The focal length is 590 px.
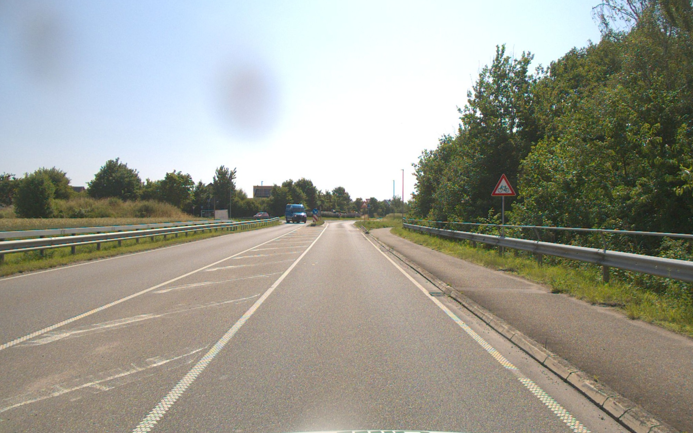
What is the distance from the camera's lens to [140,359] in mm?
6128

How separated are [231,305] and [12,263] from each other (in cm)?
834

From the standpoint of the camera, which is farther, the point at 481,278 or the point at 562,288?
the point at 481,278

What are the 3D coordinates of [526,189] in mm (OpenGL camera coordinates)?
(6962, 985, -22630)

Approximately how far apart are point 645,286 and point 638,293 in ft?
4.41

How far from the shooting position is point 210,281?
13.3 meters

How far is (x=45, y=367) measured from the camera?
228 inches

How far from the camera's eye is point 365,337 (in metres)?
7.48

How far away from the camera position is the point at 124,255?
2053 cm

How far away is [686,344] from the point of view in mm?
6823

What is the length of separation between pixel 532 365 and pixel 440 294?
18.1ft

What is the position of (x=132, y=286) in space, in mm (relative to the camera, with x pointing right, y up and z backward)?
(-4407, -1375, -12174)

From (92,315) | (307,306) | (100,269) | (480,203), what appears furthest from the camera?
(480,203)

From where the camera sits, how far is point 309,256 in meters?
21.3

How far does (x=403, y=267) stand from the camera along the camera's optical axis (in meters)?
17.8

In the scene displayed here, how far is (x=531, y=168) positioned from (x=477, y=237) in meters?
3.29

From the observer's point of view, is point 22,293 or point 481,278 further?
point 481,278

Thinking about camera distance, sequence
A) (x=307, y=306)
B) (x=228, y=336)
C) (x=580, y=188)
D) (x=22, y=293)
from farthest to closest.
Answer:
1. (x=580, y=188)
2. (x=22, y=293)
3. (x=307, y=306)
4. (x=228, y=336)

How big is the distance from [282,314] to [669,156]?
10597 millimetres

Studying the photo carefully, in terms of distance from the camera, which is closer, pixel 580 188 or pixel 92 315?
pixel 92 315

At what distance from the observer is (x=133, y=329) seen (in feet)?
25.5

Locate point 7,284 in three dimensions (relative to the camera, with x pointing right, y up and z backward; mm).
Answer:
(-7002, -1342, -12218)

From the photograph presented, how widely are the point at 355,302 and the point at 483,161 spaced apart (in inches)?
806
